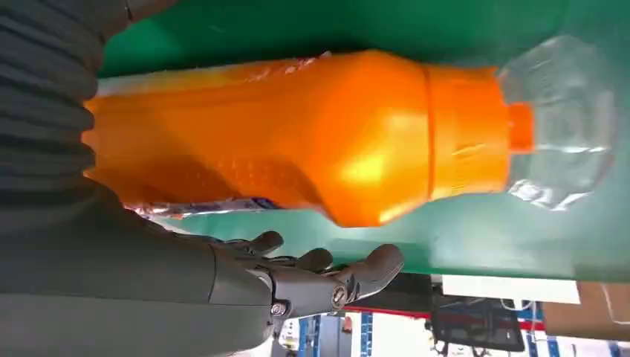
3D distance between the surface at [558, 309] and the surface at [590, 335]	6.3cm.
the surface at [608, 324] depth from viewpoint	64.0cm.
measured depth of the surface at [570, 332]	67.7cm.
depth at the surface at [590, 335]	65.4cm.
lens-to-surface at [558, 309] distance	69.6cm.
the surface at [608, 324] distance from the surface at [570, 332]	6.8cm.
